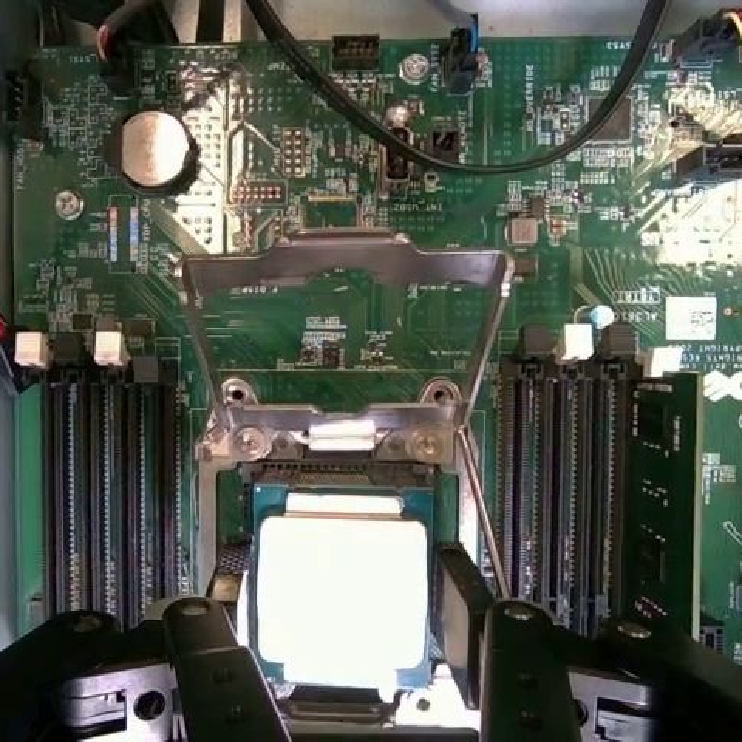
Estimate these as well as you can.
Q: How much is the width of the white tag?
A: 1.4 centimeters.
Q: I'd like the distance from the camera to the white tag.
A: 16.2 centimeters.
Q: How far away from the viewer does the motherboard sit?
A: 16.7 centimeters.
